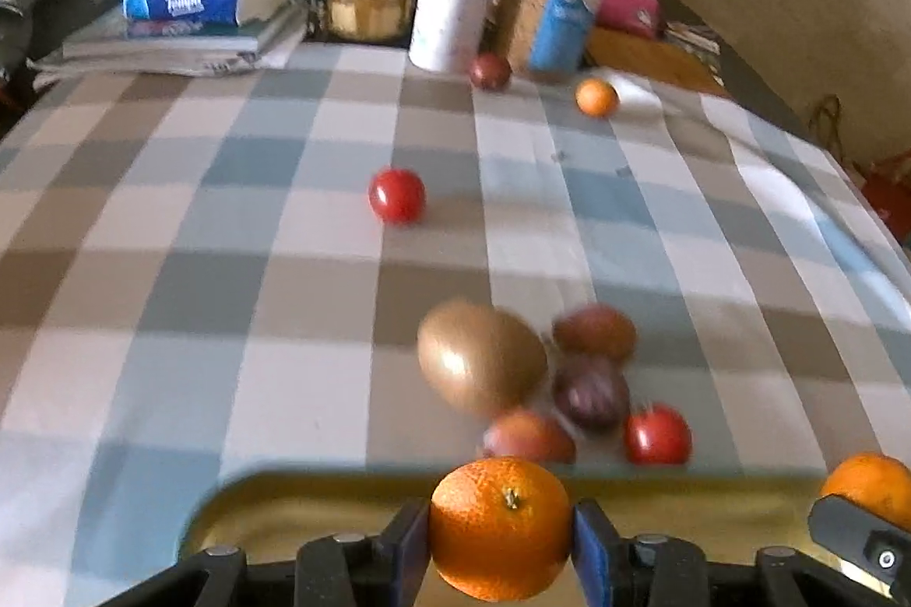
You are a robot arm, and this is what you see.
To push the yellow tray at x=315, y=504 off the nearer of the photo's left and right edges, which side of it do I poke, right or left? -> right
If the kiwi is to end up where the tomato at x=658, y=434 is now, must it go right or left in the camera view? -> right
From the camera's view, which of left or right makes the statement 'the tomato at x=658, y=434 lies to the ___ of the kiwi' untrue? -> left
